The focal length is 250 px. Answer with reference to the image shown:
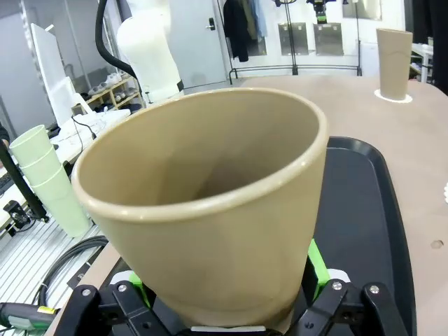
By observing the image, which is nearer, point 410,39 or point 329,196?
point 329,196

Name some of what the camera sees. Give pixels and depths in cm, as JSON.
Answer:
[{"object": "cup", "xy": [211, 217], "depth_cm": 5.0}]

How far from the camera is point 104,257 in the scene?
0.25 metres

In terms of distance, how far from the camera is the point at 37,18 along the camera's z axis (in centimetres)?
226.6

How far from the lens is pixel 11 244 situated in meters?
0.50

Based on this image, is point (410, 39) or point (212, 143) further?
point (410, 39)

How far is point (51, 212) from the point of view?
0.45 meters

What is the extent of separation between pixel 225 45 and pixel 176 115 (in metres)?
3.90

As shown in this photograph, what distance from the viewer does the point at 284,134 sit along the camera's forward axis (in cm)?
10.1

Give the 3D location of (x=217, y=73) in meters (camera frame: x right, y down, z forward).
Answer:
(-0.120, -1.591, 3.806)

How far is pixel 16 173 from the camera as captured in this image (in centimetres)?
37.9

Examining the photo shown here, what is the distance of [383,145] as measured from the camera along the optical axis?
0.33 meters

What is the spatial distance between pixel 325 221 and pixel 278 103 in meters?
0.18

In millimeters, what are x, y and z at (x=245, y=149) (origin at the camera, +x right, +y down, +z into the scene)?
(9, -12, 119)

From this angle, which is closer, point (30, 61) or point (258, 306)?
point (258, 306)

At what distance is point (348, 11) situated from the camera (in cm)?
275.3

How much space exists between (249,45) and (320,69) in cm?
110.0

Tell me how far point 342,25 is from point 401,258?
3.78 metres
